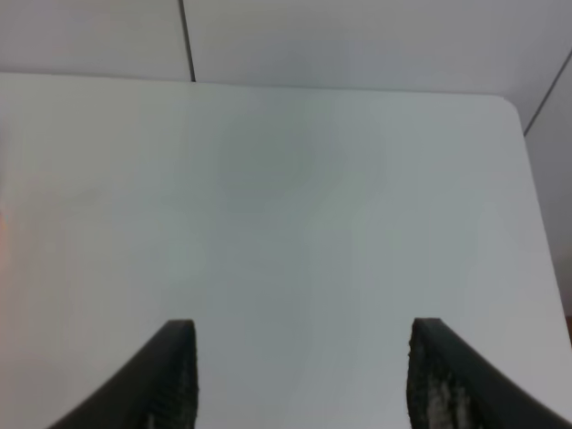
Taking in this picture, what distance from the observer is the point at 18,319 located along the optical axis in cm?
46.5

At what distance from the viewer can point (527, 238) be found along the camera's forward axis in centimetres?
52.7

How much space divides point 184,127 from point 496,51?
0.329 m

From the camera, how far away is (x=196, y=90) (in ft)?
2.006

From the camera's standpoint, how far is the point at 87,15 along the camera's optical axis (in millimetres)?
543

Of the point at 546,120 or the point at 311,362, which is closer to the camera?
the point at 311,362

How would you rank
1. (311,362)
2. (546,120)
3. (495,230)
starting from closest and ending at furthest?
1. (311,362)
2. (495,230)
3. (546,120)

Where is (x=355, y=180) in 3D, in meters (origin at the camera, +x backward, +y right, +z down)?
(-0.554, 0.070, -0.034)

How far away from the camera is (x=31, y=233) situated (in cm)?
50.7

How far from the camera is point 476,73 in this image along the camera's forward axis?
0.594 meters

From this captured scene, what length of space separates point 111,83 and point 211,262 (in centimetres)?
25.0

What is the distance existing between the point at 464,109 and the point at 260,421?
0.393 m

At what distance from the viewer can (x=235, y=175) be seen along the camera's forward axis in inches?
21.73

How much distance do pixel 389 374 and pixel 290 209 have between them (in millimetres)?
176

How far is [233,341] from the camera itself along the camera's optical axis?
46.1cm

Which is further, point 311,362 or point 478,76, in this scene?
point 478,76

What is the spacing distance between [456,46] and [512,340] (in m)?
0.292

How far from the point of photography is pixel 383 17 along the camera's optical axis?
53.8 centimetres

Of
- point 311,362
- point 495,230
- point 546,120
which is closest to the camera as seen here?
point 311,362

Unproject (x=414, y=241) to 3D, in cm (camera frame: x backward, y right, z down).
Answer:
(-51.9, 12.0, 2.5)

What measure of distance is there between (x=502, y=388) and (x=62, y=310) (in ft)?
1.458

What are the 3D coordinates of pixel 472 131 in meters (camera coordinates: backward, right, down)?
(-0.595, 0.198, -0.088)

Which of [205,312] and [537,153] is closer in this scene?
[205,312]
